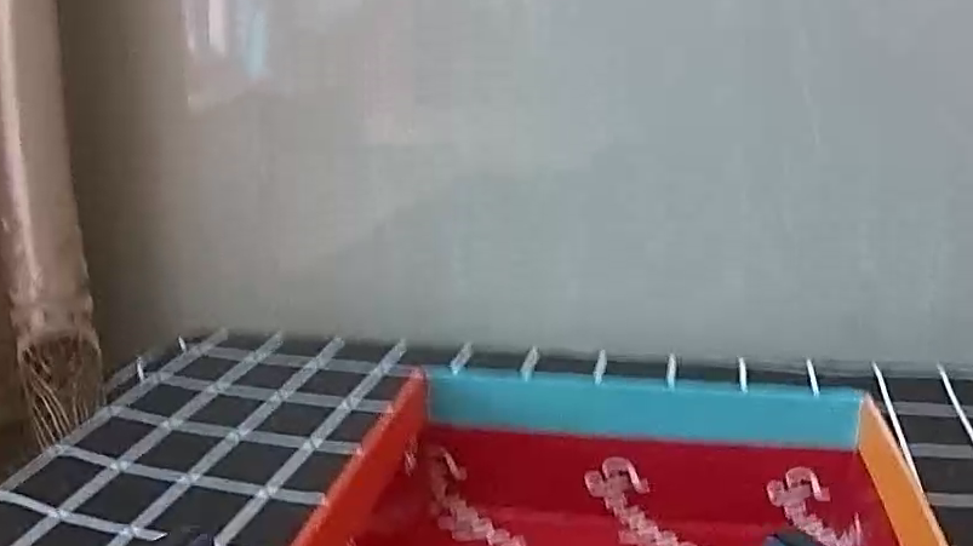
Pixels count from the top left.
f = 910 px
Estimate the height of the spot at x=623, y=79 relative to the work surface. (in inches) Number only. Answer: 6.0
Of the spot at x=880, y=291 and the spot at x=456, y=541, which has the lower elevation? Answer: spot at x=456, y=541
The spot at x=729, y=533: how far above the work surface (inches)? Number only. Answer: 0.0
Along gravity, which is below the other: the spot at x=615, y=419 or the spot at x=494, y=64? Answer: spot at x=615, y=419
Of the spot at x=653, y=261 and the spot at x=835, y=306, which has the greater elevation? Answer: spot at x=653, y=261
